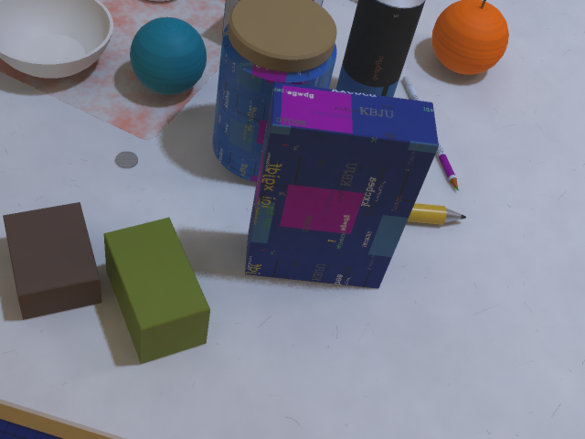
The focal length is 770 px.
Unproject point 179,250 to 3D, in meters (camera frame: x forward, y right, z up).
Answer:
(0.531, -0.078, -0.021)

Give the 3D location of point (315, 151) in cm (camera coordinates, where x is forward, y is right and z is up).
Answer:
(47.7, 1.4, 4.2)

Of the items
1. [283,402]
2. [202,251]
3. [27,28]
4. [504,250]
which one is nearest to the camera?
[283,402]

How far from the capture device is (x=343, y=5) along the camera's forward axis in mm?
821

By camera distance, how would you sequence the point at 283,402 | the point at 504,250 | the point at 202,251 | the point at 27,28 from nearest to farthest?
1. the point at 283,402
2. the point at 202,251
3. the point at 504,250
4. the point at 27,28

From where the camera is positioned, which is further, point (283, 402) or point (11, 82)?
point (11, 82)

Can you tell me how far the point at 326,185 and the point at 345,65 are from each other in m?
0.209

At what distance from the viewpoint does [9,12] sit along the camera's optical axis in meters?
0.692

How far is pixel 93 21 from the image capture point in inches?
27.86

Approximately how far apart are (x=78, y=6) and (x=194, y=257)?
0.939 ft

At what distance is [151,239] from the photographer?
0.533m

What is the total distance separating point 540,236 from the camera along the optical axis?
65.2 centimetres

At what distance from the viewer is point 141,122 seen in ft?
2.186

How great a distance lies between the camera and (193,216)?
61.0 cm

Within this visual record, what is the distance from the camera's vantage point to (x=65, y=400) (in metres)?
0.499

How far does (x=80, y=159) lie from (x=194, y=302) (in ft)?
0.638

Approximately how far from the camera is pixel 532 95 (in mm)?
771

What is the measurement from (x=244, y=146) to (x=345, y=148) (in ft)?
0.498

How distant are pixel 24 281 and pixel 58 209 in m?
0.064

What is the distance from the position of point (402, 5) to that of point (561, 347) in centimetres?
29.2

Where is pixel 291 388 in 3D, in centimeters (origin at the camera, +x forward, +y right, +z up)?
(52.8, -0.1, -11.6)

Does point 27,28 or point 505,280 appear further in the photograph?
point 27,28

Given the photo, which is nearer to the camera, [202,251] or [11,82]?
[202,251]
